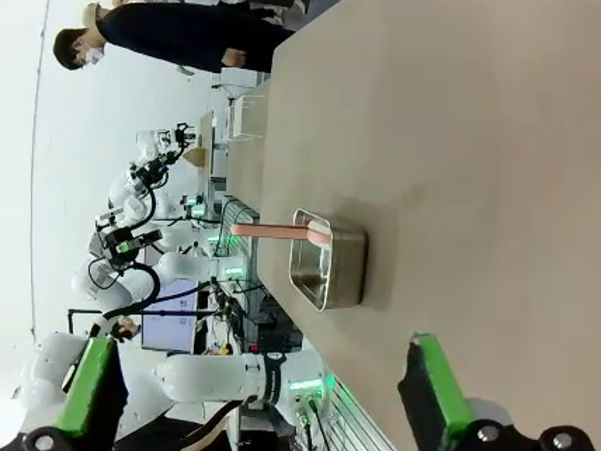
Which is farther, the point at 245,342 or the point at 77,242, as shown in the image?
the point at 77,242

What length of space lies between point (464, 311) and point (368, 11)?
470mm

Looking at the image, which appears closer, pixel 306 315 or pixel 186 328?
pixel 306 315

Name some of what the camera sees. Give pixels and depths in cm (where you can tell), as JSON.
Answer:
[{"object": "pan", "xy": [330, 260]}, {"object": "table", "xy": [523, 120], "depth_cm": 39.7}]

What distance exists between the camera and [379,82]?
0.67 metres

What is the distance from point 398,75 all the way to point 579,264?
1.205 ft

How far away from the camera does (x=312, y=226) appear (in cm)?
73.9

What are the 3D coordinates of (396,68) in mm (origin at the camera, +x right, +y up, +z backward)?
(124, 200, -623)

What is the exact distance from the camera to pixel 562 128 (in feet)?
1.15

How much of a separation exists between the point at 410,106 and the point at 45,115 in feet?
12.37

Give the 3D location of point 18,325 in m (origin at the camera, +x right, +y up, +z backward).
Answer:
(-2.388, -0.866, -3.831)

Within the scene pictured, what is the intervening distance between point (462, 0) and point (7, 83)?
3978mm

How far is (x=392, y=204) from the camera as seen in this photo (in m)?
0.63

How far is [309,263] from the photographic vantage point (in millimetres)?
837

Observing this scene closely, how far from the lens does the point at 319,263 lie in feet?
2.74

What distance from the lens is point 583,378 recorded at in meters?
0.32

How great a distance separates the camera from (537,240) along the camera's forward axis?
37.9 cm

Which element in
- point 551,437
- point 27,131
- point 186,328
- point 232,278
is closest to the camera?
point 551,437
